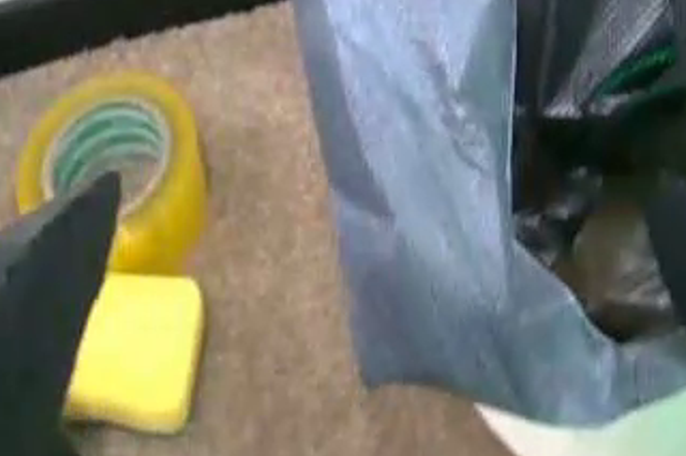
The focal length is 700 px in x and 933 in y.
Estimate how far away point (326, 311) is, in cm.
45.3
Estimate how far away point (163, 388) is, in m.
0.401
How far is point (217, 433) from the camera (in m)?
0.419
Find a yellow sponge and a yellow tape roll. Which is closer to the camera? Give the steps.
Yellow sponge: pixel (136, 373), depth ≈ 40.5 cm
Yellow tape roll: pixel (125, 123), depth ≈ 50.1 cm
Comparison: 40.5 < 50.1
Closer to the camera: yellow sponge
